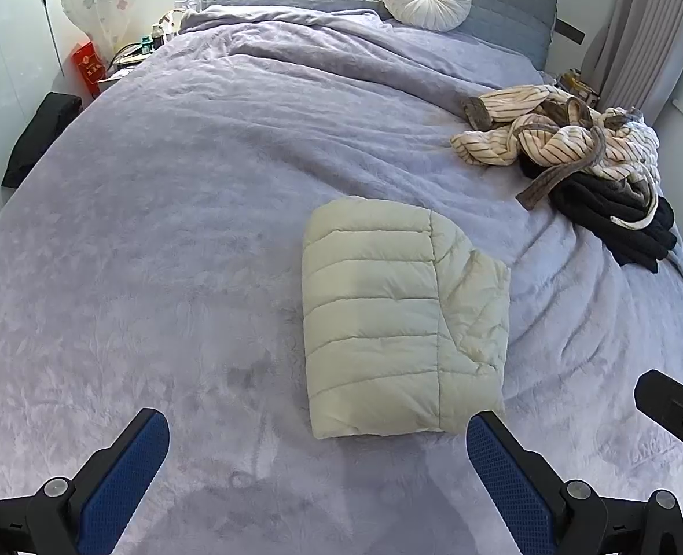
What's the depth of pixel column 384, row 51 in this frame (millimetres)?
1049 millimetres

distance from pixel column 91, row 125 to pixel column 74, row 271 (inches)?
19.7 inches

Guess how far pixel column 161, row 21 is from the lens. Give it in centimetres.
130.3 centimetres

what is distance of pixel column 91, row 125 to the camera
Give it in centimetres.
69.0 centimetres

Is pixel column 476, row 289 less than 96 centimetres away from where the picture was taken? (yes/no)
yes

